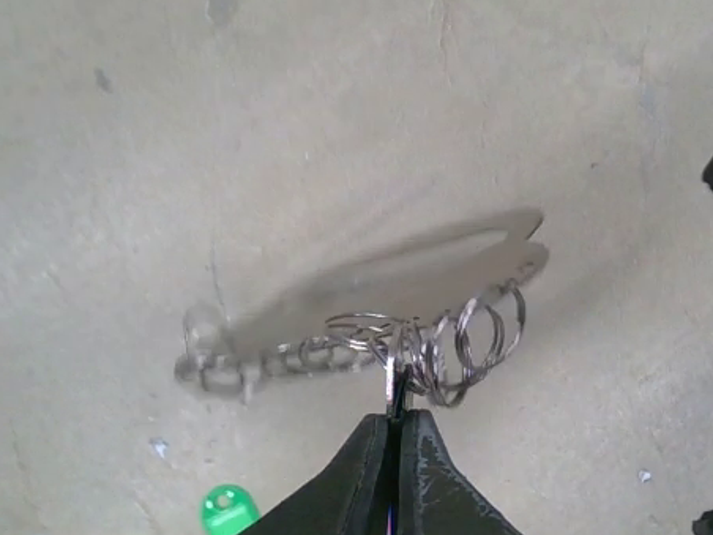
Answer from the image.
Prompt: Quick sanity check: the spot at pixel [138, 63] more than 60 centimetres out from the camera?
Response: No

Prompt: What depth would a depth sensor at the camera report for the spot at pixel [456, 149]?
Response: 29.5 centimetres

Prompt: What is the distance between the spot at pixel [138, 63] and the spot at pixel [275, 325], measured point to point?
Response: 12.5 centimetres

Prompt: what is distance of the spot at pixel [393, 229] to the camera
Response: 29.4 centimetres

